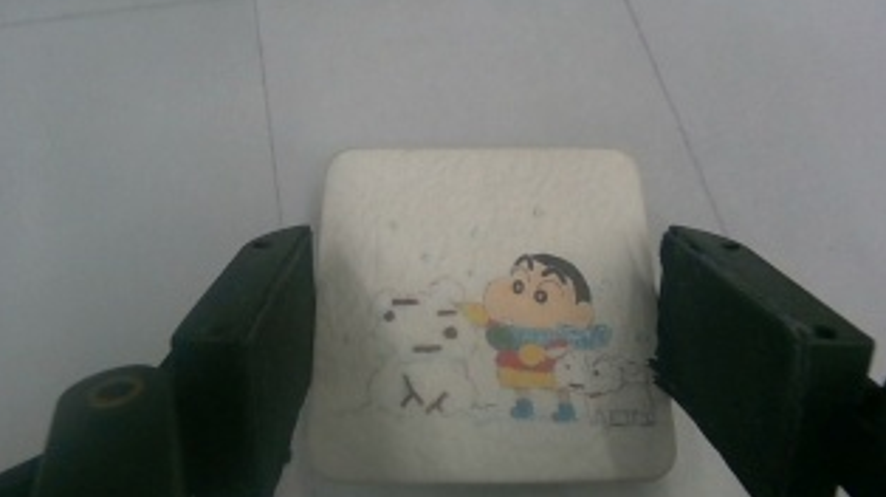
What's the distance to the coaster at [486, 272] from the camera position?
The depth is 89 millimeters.
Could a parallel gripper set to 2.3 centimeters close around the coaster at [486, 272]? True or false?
false
